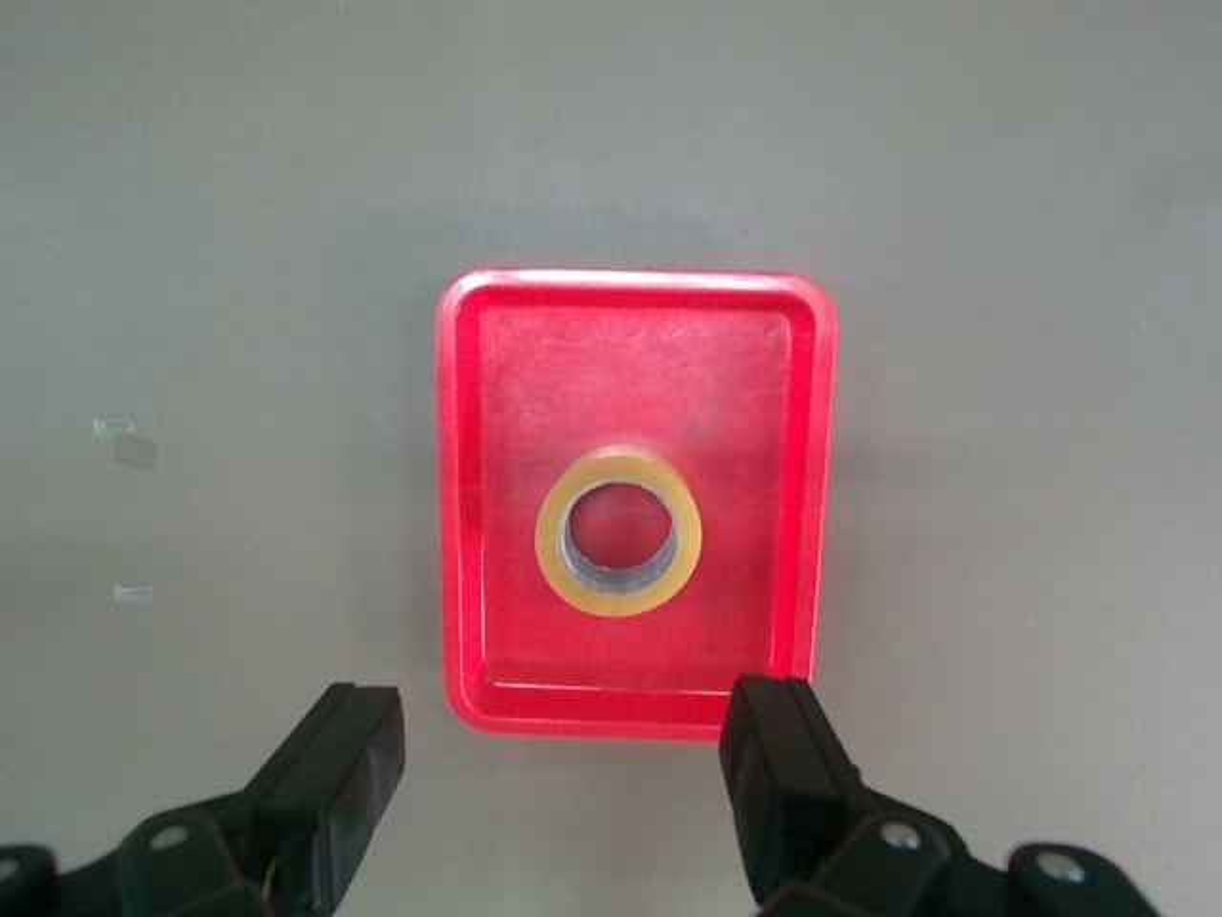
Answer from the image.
Across, is the tape at (592, 587) bigger than 5 centimeters? (Y/N)
Answer: Y.
Find the true width of the red tray. Tell me briefly.
Answer: Just about 26.4 centimeters.
How far away from the viewer does the tape at (592, 587) sit? Tell me briefly.
Answer: Around 50.8 centimeters.
Give me the direct distance from the tape at (592, 587) to the red tray at (694, 373). Tell me briefly.
Answer: Roughly 16.5 centimeters.
For this image, determine the depth of the red tray. Answer in a sentence.
Answer: That's 52.1 centimeters.
